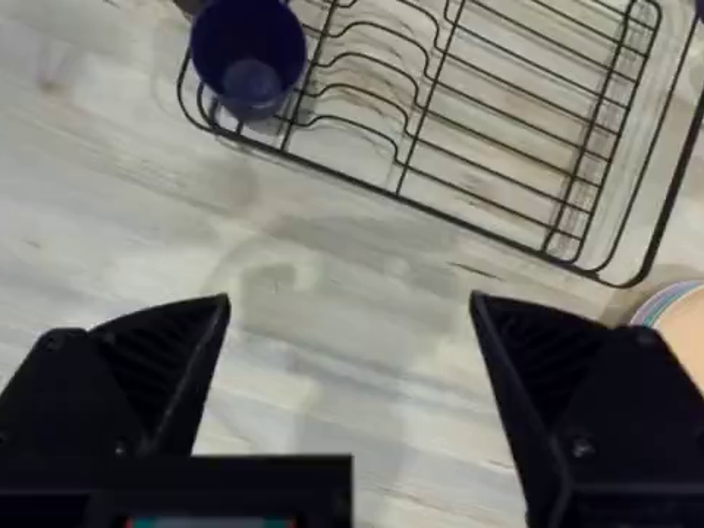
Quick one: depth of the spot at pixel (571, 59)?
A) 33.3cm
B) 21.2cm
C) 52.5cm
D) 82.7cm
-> C
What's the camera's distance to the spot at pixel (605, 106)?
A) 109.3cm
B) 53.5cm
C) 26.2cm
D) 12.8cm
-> B
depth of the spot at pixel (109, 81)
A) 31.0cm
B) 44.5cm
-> B
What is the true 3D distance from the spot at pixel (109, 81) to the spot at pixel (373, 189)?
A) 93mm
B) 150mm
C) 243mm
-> C
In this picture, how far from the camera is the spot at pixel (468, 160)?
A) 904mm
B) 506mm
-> B
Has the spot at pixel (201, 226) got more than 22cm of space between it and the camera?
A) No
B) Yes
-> B
